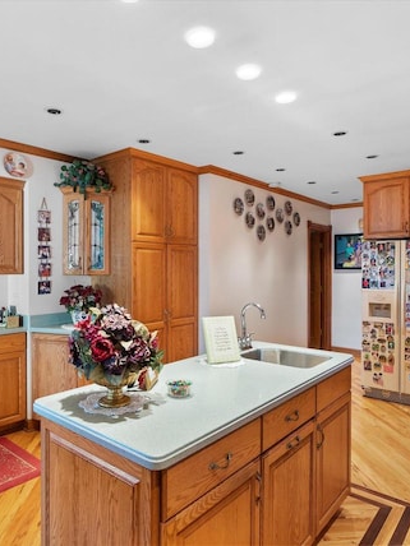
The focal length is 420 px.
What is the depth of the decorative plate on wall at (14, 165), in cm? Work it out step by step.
Endpoints: (3, 164), (28, 164)
Physical size ≈ 21.7 cm
Apparent size = 28 − 3 = 25 px
Depth = focal length × physical size / apparent size = 420 × 21.7 / 25 = 364.6 cm
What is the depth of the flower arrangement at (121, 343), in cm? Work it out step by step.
Endpoints: (69, 351), (162, 351)
Physical size ≈ 33.9 cm
Apparent size = 162 − 69 = 93 px
Depth = focal length × physical size / apparent size = 420 × 33.9 / 93 = 153.1 cm
